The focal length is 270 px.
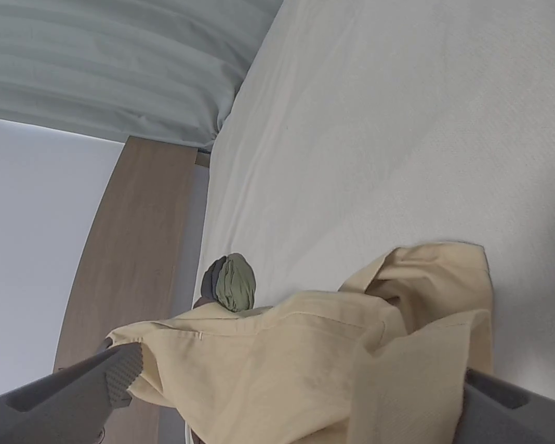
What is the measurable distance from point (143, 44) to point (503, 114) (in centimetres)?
125.3

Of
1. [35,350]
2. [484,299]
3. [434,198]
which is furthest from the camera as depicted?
[35,350]

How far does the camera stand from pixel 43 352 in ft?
2.42

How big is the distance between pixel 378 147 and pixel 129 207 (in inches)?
44.81

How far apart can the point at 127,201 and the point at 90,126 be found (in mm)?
505

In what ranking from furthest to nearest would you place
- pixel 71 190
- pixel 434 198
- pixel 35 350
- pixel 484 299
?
1. pixel 71 190
2. pixel 35 350
3. pixel 434 198
4. pixel 484 299

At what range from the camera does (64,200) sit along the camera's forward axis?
3.452 feet

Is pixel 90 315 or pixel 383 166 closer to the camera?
pixel 383 166

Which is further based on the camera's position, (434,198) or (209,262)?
(209,262)

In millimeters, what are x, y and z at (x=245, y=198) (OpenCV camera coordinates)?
(-78, -56, 647)

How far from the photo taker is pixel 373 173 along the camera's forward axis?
0.831 ft

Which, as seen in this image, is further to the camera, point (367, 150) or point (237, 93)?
point (237, 93)

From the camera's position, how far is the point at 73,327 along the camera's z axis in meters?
0.78

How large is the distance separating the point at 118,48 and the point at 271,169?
3.261 feet

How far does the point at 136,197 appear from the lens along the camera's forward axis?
44.73 inches

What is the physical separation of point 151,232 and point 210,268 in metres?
0.58

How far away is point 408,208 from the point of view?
0.21 meters

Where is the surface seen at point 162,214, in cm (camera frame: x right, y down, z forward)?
(-51.8, -3.0, 114.8)

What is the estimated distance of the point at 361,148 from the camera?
279 mm

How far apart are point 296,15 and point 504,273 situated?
75.2 cm

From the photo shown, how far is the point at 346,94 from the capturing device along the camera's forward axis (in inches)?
12.73

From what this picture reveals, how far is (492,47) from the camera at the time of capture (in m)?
0.14

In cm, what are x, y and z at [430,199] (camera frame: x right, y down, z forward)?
(11.7, -1.6, 18.9)
